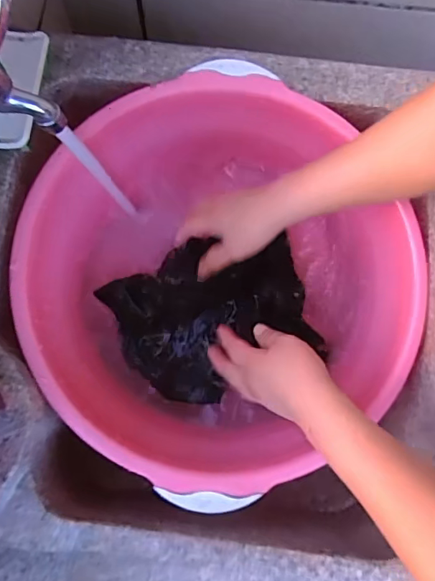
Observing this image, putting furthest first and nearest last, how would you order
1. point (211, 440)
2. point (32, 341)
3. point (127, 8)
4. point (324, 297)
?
point (127, 8) → point (324, 297) → point (211, 440) → point (32, 341)

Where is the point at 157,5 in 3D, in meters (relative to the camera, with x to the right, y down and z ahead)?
(-0.091, -0.434, 0.713)

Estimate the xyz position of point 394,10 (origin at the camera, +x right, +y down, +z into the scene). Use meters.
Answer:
(0.258, -0.409, 0.682)

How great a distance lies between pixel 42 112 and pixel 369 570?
1.607 feet

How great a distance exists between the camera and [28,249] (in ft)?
1.685

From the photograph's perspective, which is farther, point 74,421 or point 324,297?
point 324,297

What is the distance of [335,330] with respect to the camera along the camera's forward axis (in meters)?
0.623

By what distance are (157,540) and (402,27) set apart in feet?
2.458

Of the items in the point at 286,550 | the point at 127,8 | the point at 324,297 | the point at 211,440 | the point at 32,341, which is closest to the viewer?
the point at 286,550

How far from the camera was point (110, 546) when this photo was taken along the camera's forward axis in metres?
0.478

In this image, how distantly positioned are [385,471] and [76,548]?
293mm

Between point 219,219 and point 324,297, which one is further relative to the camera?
point 324,297

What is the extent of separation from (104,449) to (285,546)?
7.55 inches

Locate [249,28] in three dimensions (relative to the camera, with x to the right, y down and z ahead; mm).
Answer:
(51, -411, 735)

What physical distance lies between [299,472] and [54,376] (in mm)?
262

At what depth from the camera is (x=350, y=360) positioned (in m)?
0.604

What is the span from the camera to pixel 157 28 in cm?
76.0

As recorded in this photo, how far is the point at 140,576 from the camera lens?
0.497 metres

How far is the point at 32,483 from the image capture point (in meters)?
0.471

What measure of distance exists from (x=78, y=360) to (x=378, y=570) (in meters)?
0.361

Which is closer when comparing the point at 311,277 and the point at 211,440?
the point at 211,440

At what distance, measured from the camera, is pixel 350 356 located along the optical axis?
60.6 cm

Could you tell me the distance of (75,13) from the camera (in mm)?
747
